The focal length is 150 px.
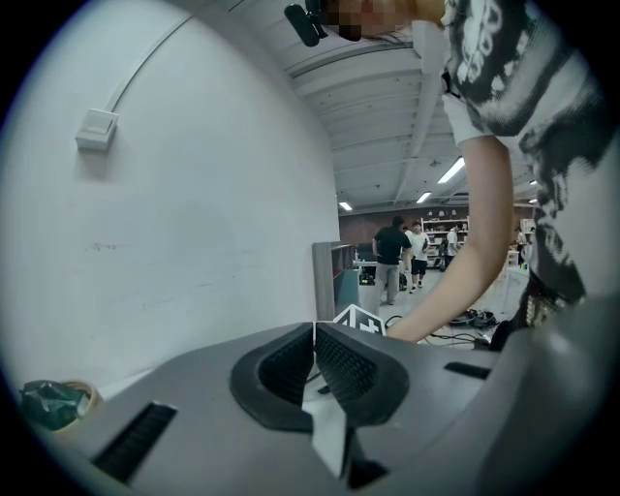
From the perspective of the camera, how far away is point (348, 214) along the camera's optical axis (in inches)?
178.44

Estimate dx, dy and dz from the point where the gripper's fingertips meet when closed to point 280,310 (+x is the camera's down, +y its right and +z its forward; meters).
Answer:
(0.273, -0.168, 0.608)

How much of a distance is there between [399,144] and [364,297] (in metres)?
2.549

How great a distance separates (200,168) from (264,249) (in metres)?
0.416

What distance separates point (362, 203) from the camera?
164.02 inches

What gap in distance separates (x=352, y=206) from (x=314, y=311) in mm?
3887

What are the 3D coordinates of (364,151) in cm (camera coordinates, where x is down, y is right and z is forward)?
(-174.6, 96.5, 227.6)

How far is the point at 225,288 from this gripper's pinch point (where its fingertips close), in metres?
0.470

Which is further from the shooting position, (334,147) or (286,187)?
(334,147)

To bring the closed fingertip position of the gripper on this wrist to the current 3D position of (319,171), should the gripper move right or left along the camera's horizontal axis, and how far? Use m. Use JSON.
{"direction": "right", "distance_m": 0.071}

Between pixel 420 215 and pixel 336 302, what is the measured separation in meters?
4.841

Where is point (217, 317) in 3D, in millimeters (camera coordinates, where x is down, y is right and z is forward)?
(231, -312, 411)

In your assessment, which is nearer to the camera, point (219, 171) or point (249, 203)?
point (219, 171)

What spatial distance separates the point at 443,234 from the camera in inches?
163.52

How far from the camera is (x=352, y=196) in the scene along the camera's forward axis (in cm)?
412.6

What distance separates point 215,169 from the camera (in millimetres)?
428

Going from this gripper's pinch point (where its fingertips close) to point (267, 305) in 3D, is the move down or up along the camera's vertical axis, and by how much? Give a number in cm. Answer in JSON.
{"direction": "down", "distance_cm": 21.5}

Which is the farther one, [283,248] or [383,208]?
[383,208]

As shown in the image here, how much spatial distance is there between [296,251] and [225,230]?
0.493m

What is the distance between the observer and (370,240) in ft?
14.226

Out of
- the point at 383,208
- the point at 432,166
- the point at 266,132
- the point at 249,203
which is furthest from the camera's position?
the point at 383,208

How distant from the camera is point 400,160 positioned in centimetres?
229.4

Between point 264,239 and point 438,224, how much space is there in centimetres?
593.1

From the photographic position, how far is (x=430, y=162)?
2.360 metres

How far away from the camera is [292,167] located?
90.3cm

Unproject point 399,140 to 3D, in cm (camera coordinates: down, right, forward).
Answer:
(-176.4, 145.1, 186.7)

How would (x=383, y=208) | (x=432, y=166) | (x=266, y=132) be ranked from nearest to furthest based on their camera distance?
1. (x=266, y=132)
2. (x=432, y=166)
3. (x=383, y=208)
